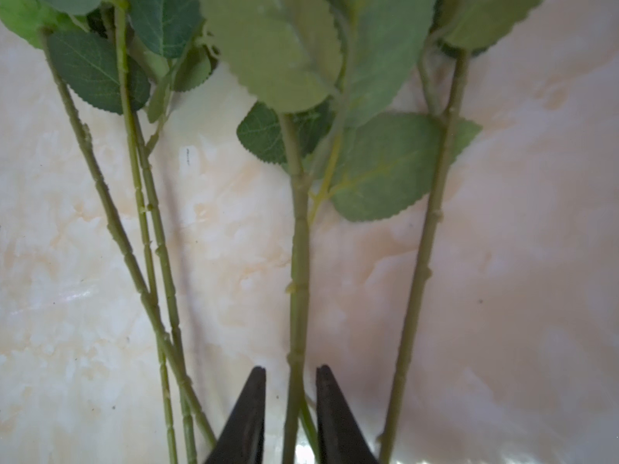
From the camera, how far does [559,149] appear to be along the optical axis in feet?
0.290

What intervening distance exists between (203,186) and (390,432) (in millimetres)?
124

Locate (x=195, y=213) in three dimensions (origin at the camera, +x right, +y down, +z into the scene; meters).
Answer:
(-0.057, -0.009, 0.125)

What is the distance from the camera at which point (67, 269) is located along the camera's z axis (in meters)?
0.151

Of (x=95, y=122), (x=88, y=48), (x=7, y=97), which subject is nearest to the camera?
(x=88, y=48)

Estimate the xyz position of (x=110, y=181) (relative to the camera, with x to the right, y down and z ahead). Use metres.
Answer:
(-0.116, -0.028, 0.143)

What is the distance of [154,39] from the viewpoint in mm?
112

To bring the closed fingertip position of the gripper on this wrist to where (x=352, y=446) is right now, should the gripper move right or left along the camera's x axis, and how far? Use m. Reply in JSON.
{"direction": "right", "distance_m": 0.019}

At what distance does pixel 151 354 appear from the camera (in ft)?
0.426

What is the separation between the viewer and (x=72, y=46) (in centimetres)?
11.5

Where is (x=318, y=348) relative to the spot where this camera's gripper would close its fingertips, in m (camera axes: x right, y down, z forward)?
(0.012, -0.007, 0.012)

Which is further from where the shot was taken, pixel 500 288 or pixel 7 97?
pixel 7 97

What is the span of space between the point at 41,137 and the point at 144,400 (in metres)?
0.176

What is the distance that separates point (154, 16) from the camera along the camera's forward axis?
0.107m

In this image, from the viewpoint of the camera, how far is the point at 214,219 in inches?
4.80

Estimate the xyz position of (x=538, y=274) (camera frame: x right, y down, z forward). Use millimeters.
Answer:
(72, 13, 88)

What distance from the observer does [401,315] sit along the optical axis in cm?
9.8

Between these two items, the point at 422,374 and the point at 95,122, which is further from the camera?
the point at 95,122

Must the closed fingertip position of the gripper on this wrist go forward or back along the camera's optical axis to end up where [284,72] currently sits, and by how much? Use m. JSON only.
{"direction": "back", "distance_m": 0.030}

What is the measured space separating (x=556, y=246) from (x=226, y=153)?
0.419 feet

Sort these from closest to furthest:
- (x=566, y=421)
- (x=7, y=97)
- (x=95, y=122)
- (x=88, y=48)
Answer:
(x=566, y=421) → (x=88, y=48) → (x=95, y=122) → (x=7, y=97)

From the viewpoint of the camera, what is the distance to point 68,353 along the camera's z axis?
148 mm

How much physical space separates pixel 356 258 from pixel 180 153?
10.1 cm

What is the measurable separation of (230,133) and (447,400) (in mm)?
133

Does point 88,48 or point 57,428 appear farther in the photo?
point 57,428

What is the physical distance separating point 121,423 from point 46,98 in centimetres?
20.1

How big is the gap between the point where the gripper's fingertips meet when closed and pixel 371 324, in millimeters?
37
